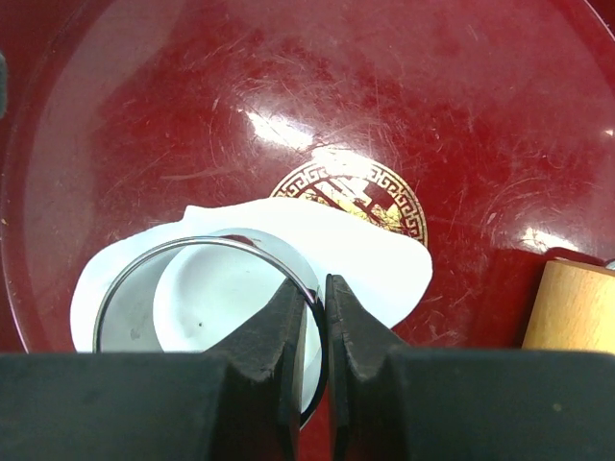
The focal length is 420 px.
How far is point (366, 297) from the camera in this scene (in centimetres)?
17.6

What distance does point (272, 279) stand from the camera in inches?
6.89

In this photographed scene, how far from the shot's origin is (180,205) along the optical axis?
17.7 cm

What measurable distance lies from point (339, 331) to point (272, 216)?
9.2 cm

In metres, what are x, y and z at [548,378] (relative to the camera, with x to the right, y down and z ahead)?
(0.019, 0.012, 0.032)

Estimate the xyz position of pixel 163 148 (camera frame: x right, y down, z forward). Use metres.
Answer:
(-0.059, -0.034, 0.175)

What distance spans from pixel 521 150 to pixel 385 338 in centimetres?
12.8

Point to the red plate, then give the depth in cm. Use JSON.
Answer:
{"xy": [159, 115], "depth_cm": 17.4}

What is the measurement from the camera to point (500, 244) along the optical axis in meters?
0.177

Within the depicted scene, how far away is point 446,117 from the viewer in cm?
17.3

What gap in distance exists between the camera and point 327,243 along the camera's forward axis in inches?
6.91

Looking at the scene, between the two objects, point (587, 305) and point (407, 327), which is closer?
point (587, 305)

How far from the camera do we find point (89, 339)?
17.7 centimetres

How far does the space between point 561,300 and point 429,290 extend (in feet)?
0.166

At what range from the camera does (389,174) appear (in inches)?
6.89

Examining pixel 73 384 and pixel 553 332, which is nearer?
pixel 73 384

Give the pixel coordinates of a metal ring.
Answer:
(197, 241)

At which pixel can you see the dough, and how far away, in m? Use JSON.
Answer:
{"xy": [371, 260], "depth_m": 0.175}

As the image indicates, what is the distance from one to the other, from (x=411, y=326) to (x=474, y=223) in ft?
0.170

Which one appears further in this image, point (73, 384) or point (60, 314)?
point (60, 314)
